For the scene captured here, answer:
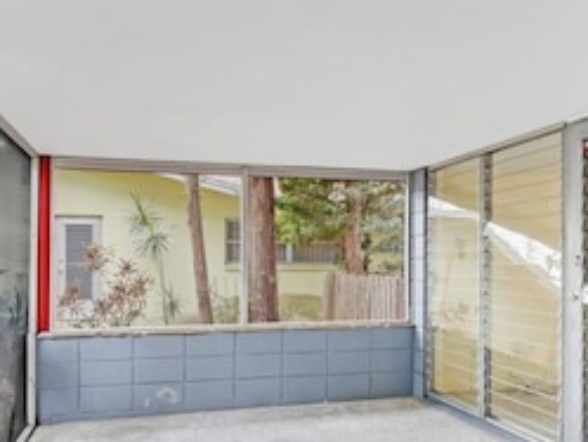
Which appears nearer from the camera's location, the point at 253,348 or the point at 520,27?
the point at 520,27

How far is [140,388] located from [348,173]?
2.66 meters

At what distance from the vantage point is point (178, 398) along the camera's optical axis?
519 cm

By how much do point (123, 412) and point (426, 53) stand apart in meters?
3.83

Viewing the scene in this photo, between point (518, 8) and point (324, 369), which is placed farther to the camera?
point (324, 369)

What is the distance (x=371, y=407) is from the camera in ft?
17.4

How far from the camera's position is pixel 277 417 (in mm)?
5035

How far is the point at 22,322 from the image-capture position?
186 inches

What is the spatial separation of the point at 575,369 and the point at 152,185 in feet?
12.1

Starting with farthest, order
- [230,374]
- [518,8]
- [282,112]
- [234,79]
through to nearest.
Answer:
[230,374] → [282,112] → [234,79] → [518,8]

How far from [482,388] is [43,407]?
11.3 ft

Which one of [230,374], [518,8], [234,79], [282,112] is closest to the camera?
[518,8]

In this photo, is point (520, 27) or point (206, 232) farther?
point (206, 232)

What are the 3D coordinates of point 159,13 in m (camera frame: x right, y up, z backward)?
(-0.46, 0.71, -2.32)

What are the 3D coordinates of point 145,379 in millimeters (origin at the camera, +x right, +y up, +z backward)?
(-1202, -1312, -5138)

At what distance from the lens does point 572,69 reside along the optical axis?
282 cm

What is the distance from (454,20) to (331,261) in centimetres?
377

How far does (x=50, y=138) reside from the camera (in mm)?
4539

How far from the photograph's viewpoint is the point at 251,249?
561 cm

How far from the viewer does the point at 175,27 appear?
2.45 m

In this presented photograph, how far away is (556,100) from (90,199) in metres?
3.72

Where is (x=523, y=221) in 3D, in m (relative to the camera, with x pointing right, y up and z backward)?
(1.62, -0.01, -4.34)

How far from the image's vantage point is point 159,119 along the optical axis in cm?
399
